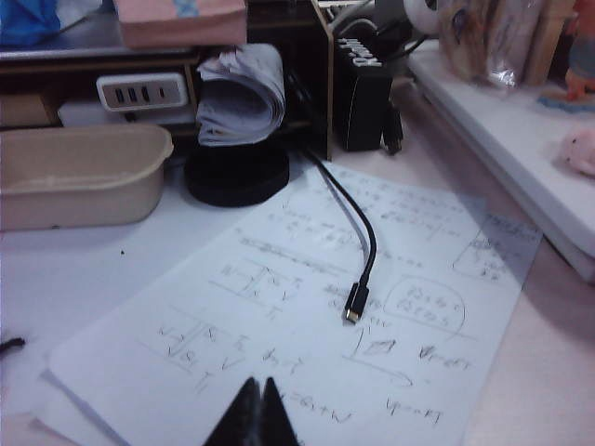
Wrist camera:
* **written sheet (x, y):** [307, 316]
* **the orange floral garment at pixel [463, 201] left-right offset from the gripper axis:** Not in the image.
